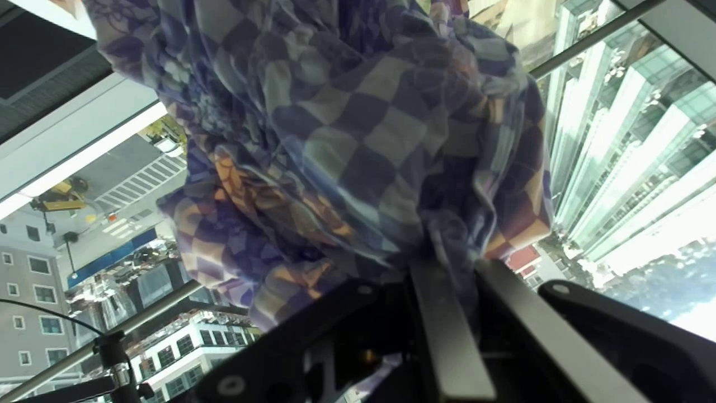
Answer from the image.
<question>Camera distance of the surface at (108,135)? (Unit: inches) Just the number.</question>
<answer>72.4</answer>
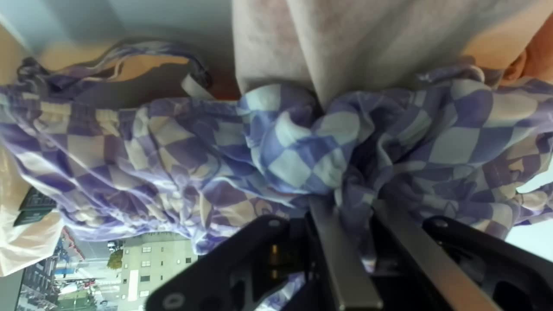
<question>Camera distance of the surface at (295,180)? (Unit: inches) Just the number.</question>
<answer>4.7</answer>
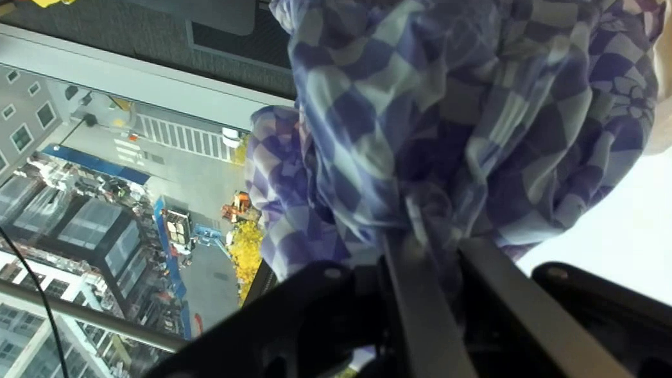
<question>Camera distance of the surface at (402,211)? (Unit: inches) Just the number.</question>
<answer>5.1</answer>
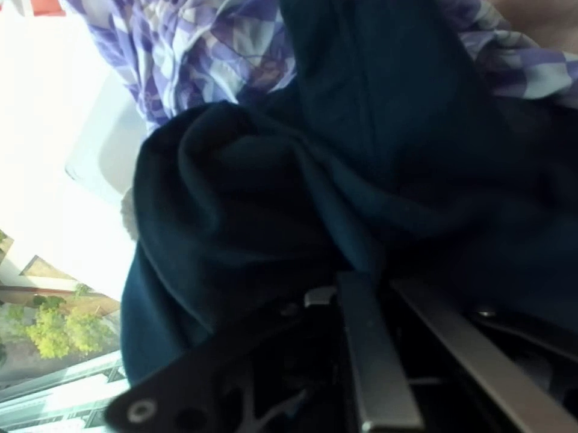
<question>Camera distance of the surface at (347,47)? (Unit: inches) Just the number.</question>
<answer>6.0</answer>
